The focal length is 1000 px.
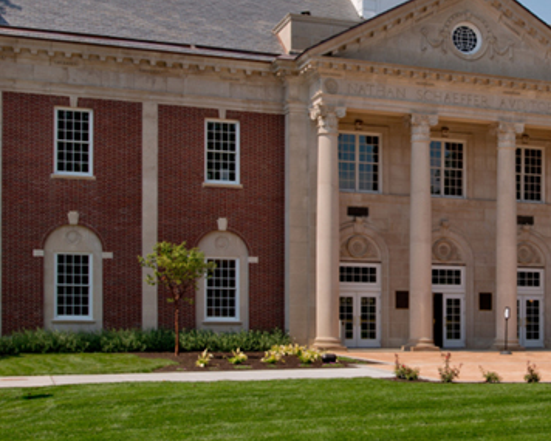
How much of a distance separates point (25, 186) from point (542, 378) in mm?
17878

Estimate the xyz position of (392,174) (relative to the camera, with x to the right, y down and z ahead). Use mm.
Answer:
(4351, -1729, 37217)

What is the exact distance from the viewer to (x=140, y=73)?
34.4 metres

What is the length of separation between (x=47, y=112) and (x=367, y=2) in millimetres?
15444

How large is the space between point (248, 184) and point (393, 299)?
6949 millimetres

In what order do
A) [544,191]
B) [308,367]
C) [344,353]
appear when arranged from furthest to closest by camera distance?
1. [544,191]
2. [344,353]
3. [308,367]

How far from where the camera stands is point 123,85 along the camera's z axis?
34220 millimetres

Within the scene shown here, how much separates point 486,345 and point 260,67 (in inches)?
536

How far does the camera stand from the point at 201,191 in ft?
115

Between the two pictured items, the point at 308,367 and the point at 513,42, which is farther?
the point at 513,42

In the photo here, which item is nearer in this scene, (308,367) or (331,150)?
(308,367)

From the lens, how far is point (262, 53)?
3545 cm

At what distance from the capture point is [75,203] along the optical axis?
33899mm

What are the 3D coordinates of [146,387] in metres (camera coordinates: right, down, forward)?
(-2.64, 3.45, 21.65)

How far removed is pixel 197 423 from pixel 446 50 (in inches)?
894

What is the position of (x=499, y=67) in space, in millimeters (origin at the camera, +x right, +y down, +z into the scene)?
(8309, -5711, 36501)

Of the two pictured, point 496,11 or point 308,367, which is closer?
point 308,367

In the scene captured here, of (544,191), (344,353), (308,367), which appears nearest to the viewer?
(308,367)

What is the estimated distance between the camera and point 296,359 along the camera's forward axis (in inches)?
1144

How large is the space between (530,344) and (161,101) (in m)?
17.3

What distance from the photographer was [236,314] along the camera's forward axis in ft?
116

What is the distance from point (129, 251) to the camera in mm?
34343

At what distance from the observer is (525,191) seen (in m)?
39.5
